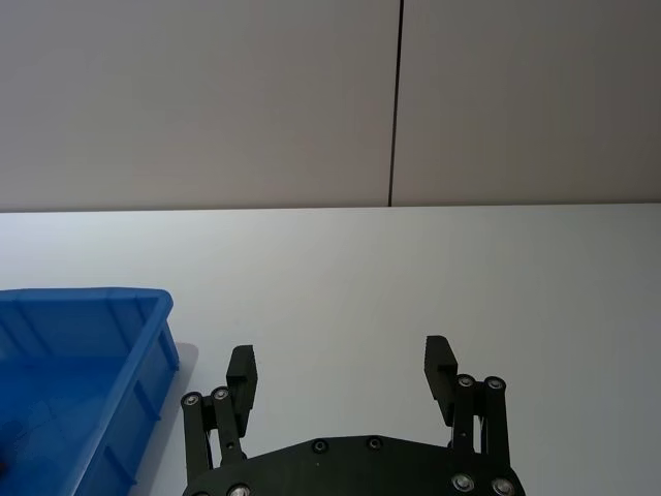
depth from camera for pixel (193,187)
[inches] 22.1 inches
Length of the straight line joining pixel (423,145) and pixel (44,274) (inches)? 18.8 inches
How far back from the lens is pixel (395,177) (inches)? 21.2 inches
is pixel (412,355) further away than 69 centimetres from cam nope
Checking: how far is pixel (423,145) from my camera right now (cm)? 51.3 centimetres
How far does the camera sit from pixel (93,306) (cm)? 32.5 centimetres
